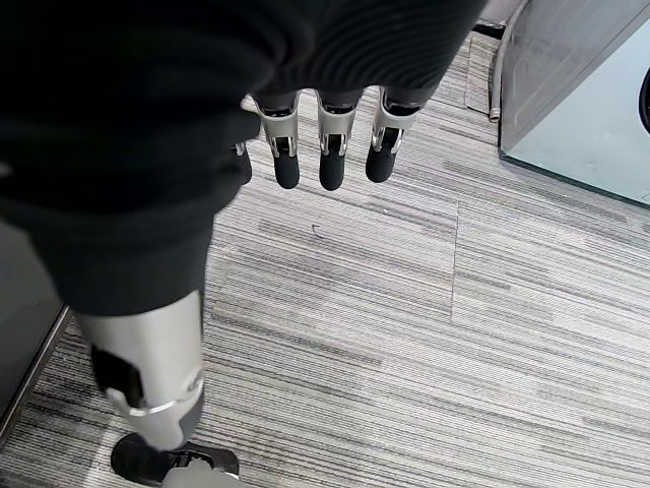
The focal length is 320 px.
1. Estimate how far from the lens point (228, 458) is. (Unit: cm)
Point (228, 458) sits about 49.9 centimetres away.
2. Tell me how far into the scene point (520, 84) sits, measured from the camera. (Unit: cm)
83.6 centimetres.
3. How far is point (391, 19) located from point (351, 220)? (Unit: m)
That's roughly 0.645 metres.
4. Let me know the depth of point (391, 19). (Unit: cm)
I'd say 7.0 centimetres.
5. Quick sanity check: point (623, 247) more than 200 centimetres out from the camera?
No
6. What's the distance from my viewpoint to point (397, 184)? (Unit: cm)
Its depth is about 76.2 centimetres.
